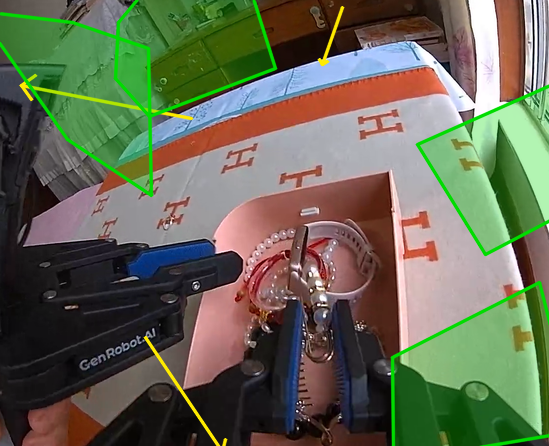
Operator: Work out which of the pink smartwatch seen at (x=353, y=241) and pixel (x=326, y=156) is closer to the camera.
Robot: The pink smartwatch seen at (x=353, y=241)
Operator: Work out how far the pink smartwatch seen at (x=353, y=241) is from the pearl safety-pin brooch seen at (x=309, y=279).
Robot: 0.092 meters
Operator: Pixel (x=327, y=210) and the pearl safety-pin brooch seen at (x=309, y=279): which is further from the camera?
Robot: Pixel (x=327, y=210)
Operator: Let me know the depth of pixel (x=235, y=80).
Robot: 1.221 meters
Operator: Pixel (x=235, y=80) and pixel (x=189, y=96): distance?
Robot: 0.240 meters
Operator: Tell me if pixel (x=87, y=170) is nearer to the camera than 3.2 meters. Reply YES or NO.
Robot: YES
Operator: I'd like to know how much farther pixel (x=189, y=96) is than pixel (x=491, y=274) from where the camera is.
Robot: 1.138 meters
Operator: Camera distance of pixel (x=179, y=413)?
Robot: 0.064 meters
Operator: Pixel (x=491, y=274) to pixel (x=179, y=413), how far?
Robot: 0.190 meters
